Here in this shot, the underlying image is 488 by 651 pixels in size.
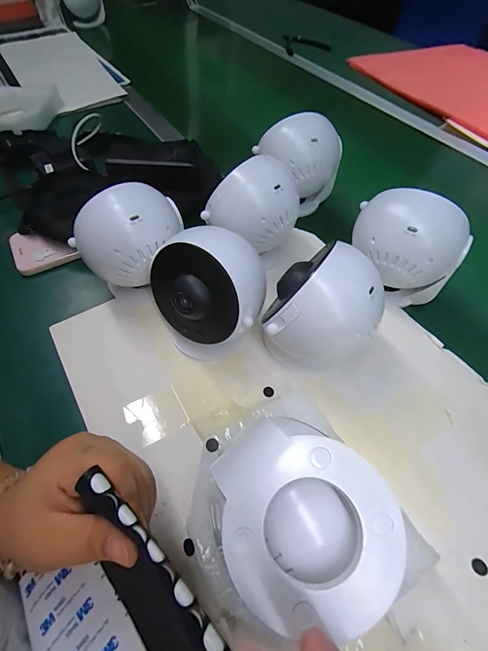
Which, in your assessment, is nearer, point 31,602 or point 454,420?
point 31,602

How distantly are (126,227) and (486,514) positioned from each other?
1.269 feet

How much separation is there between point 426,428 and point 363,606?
0.681 feet

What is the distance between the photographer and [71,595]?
0.230 m

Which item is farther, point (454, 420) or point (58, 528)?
point (454, 420)

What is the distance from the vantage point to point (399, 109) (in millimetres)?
718

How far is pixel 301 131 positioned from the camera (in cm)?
41.9

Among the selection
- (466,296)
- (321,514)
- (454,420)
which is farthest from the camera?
(466,296)

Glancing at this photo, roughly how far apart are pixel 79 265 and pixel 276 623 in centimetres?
40.7

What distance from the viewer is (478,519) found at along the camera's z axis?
293 millimetres

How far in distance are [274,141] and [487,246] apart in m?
0.935

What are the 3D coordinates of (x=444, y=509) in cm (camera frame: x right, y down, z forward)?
(16.0, 14.8, 29.6)

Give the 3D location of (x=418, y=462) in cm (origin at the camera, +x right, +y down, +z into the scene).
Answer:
(15.1, 11.8, 31.8)

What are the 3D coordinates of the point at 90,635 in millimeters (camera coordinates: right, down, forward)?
(-97, 192, 218)

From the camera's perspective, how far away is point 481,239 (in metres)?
1.077

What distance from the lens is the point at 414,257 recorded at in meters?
0.340

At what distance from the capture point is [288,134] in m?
0.421

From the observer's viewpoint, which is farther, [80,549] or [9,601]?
[9,601]

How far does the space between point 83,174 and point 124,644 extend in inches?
19.50

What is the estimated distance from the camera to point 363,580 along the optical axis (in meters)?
0.168

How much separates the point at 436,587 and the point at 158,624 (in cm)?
19.5

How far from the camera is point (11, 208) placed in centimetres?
46.5

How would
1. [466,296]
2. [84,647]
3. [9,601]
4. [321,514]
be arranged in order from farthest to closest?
[466,296] > [9,601] > [84,647] > [321,514]
